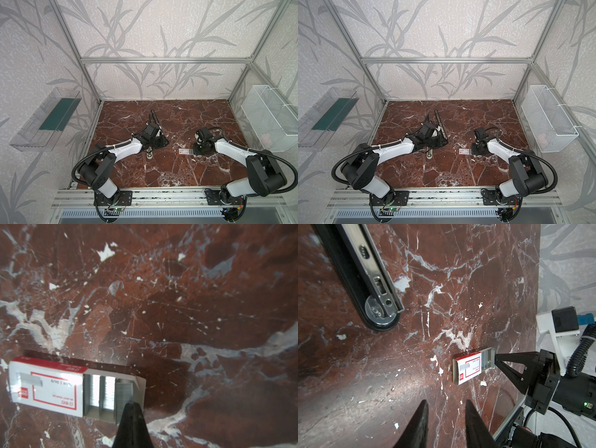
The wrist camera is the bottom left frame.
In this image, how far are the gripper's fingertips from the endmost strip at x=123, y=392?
13 millimetres
